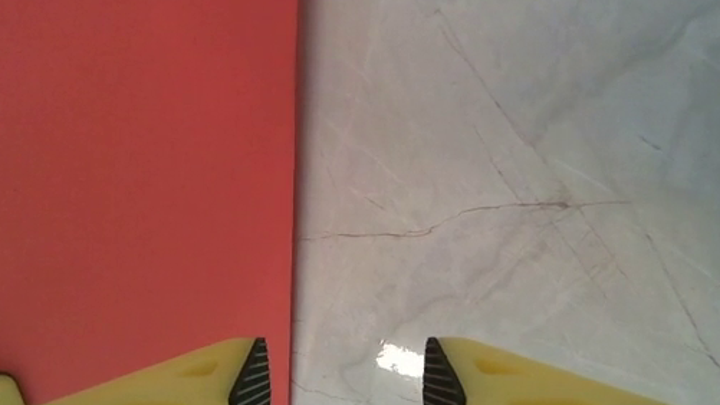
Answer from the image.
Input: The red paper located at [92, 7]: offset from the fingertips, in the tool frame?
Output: Left 6.3 cm, up 4.3 cm, forward 7.3 cm
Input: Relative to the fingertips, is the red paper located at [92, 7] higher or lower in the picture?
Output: Higher
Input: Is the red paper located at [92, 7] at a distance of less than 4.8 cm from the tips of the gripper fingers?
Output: No
